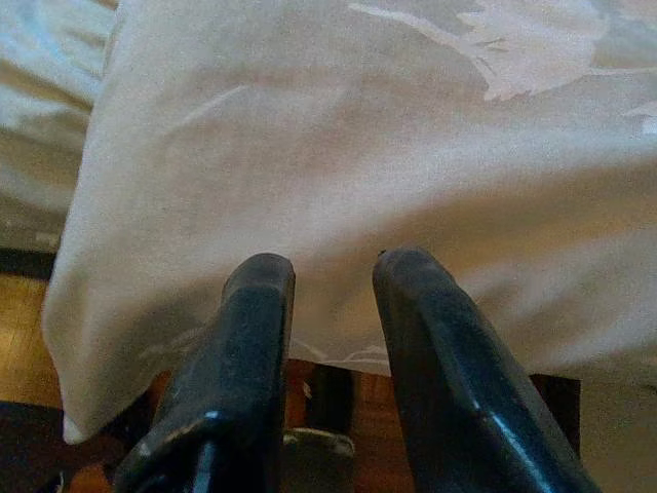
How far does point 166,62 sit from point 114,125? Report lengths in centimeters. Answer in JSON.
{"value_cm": 3.2}

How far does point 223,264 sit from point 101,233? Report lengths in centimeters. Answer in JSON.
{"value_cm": 5.1}

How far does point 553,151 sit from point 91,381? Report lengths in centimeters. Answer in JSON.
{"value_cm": 20.6}

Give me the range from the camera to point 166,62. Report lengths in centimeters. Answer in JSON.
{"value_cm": 15.8}

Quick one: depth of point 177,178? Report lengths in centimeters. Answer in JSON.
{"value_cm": 15.6}

